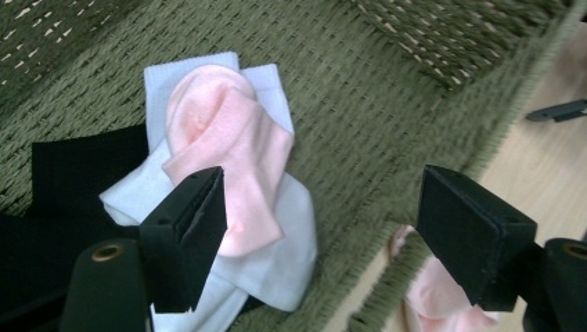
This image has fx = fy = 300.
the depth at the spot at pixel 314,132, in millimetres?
240 millimetres
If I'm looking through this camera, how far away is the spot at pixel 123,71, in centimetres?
22.5 centimetres
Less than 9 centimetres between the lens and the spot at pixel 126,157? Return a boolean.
false
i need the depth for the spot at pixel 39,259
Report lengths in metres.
0.178 metres
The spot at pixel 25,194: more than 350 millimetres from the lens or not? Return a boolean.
false
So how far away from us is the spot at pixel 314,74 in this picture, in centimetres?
24.8 centimetres
